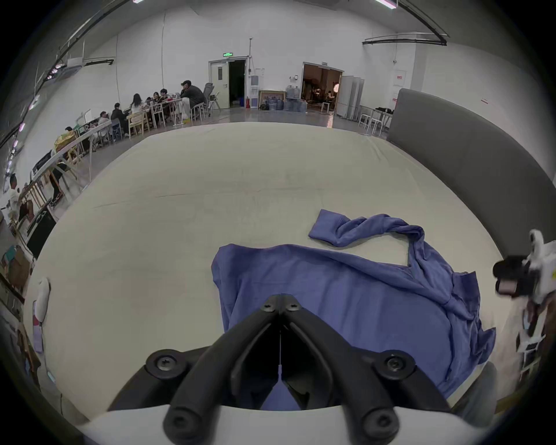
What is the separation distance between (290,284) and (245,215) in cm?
19.8

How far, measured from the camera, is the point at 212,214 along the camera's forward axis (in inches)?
15.24

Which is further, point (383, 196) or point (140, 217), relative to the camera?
point (383, 196)

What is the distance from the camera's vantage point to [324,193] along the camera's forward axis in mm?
489

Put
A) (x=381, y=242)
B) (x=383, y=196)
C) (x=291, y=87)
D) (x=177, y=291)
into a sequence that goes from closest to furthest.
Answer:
(x=177, y=291), (x=381, y=242), (x=383, y=196), (x=291, y=87)

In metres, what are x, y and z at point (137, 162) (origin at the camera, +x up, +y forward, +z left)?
(0.321, 0.625, 0.745)

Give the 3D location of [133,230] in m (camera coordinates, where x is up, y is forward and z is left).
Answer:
(-0.018, 0.326, 0.384)

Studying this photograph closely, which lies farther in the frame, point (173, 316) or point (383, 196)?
point (383, 196)

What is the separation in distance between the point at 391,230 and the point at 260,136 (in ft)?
2.643

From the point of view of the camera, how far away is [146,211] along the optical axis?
37.8 centimetres

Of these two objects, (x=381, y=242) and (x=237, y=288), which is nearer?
(x=237, y=288)

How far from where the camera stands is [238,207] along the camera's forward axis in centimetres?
41.2

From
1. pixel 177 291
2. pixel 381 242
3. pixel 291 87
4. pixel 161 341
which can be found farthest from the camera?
pixel 291 87

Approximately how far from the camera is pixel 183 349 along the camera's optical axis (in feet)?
0.576

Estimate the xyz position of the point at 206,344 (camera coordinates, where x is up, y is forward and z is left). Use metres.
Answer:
(-0.183, 0.190, 0.108)

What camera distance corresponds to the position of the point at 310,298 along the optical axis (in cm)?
25.8

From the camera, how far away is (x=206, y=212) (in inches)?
15.44

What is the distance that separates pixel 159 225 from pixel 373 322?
512mm

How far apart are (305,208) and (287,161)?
292 mm

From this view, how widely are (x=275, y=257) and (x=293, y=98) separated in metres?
6.538

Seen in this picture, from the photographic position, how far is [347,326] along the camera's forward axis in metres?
0.224

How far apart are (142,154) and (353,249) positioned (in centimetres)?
113.3

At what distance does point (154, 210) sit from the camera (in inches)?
15.13
